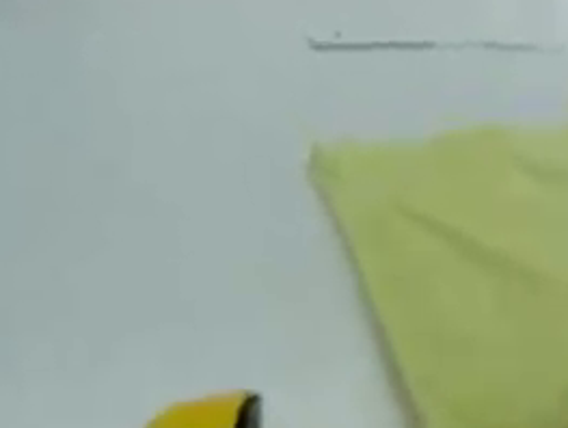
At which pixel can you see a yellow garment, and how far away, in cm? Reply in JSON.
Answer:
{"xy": [564, 264], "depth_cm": 21.5}

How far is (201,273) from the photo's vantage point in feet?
0.779

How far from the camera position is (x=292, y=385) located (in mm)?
189

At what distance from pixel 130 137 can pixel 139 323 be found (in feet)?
0.544

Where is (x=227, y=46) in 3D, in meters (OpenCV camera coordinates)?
(-0.065, -0.165, 0.444)

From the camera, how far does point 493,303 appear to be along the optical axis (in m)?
0.204

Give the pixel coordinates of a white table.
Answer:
(14, 195)

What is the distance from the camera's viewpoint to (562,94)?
1.178 feet

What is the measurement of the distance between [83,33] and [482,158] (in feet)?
1.662

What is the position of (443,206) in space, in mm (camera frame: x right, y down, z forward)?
(91, -4, 252)

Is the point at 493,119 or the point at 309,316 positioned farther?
the point at 493,119

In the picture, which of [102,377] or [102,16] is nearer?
[102,377]

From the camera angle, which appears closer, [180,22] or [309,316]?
[309,316]

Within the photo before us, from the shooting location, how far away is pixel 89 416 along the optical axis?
0.600ft

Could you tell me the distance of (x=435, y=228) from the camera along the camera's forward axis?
0.242 meters

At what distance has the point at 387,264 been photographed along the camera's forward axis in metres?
0.231

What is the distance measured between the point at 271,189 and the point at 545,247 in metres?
0.166

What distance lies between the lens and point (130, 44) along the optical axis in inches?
18.58

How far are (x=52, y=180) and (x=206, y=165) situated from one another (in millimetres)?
121
